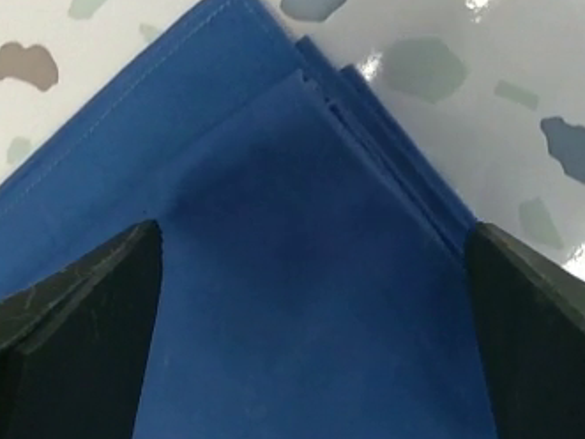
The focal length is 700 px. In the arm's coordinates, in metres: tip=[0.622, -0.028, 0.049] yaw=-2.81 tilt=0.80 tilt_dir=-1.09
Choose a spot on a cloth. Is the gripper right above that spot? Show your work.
Cloth: at (315, 434)
Where the gripper would land: (332, 217)
Gap right in the image ≈ -0.005 m
Gap up in the image ≈ -0.060 m
Image right, in the arm's axes = (cos(yaw), sin(yaw)) = (cos(-2.81), sin(-2.81)) = (-0.946, -0.326)
Image up, in the arm's axes = (-sin(yaw), cos(yaw)) = (0.326, -0.946)
Move = gap right * image right + gap up * image up = -0.005 * (-0.946, -0.326) + (-0.060) * (0.326, -0.946) = (-0.015, 0.058) m
Goal = tip + move = (0.622, -0.028) + (-0.015, 0.058) = (0.607, 0.030) m
Length of the move = sqrt((-0.015)^2 + 0.058^2) = 0.060 m
Lined up (within 0.02 m)? 0.060 >= 0.02, so no
